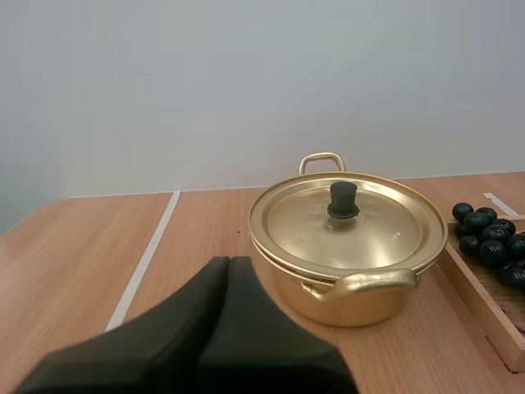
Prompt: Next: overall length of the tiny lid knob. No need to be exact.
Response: Best guess, 3 cm.

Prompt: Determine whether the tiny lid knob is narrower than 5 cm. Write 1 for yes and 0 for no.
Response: 1

